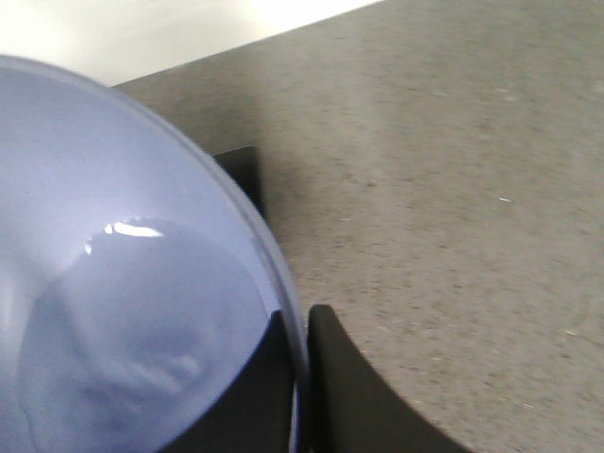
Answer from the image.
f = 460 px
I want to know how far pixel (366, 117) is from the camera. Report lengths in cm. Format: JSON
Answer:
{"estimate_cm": 39.2}
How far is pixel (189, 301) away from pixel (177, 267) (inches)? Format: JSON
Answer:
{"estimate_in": 0.4}
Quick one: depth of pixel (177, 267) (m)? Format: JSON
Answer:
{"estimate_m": 0.143}
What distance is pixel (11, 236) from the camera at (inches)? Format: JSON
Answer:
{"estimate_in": 5.7}
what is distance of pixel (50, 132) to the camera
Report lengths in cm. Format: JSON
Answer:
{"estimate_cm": 12.8}
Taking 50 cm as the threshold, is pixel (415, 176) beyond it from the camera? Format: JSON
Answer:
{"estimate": false}
